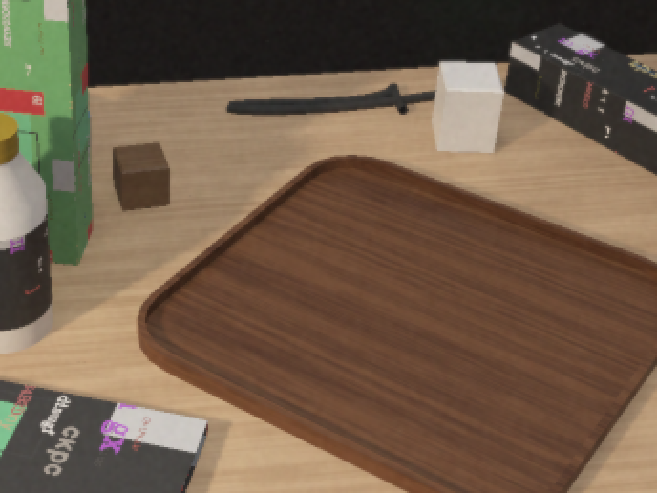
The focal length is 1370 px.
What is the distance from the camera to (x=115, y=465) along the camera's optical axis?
62.3 cm

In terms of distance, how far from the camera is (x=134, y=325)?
2.364 feet

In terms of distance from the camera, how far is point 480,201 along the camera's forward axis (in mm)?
823

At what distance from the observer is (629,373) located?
71.7cm

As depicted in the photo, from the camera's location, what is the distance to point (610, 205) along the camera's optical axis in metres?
0.846

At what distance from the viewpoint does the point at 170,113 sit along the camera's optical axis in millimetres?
898

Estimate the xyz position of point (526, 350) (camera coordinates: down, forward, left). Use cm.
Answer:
(5.4, 72.5, -10.1)

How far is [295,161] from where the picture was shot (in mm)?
862

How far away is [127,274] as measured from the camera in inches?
29.77

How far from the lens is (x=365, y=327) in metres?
0.730
